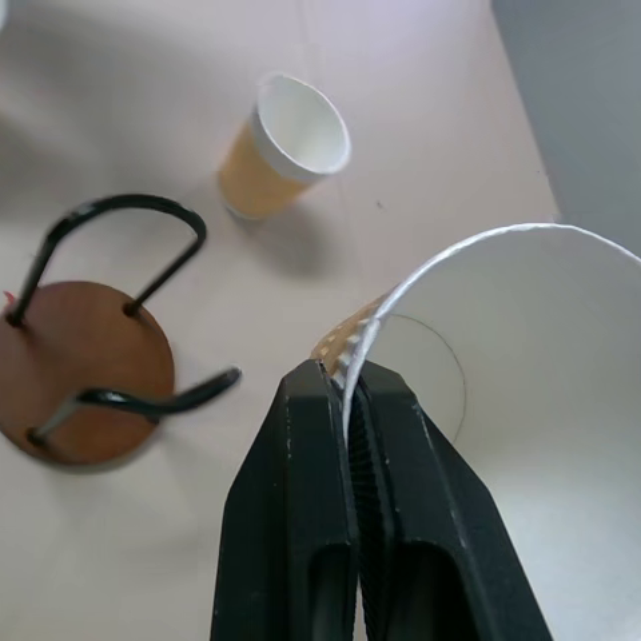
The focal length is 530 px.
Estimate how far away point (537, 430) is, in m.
0.134
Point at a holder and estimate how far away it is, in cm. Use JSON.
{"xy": [76, 363], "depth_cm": 29.6}
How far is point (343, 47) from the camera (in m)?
0.552
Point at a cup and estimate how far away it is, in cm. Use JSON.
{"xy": [314, 140], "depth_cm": 38.1}
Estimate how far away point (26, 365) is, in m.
0.281
